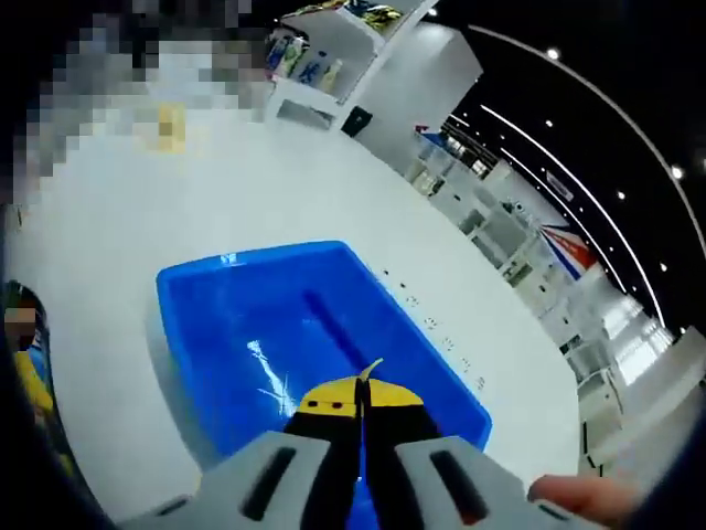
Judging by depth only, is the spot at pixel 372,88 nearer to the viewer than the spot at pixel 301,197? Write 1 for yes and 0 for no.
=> 0
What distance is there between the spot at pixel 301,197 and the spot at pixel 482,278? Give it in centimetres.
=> 52.4
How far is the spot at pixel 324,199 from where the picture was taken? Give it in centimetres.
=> 44.0
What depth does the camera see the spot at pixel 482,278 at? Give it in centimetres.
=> 60.9
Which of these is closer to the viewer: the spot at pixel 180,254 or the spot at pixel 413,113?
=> spot at pixel 180,254
